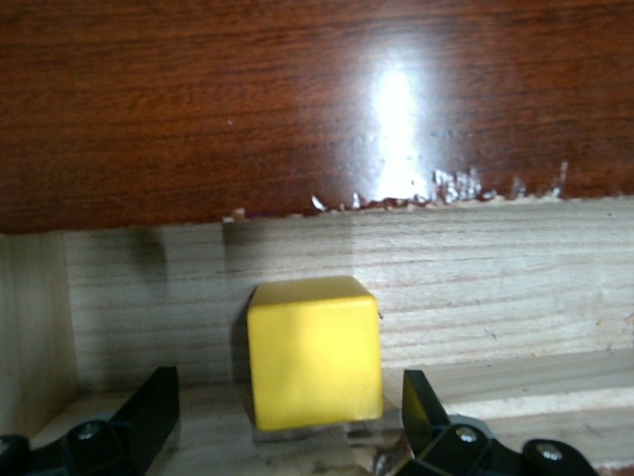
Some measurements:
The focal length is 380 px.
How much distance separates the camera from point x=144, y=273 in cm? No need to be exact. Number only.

19

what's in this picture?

a yellow block sits in a pale wooden drawer or box below a glossy reddish-brown wood surface with a chipped edge, with two black gripper fingers at the bottom.

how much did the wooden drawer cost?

i can't tell the price of the drawer from a photo.

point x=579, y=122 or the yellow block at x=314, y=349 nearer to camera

point x=579, y=122

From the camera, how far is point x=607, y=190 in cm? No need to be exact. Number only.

11

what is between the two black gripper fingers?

a yellow block

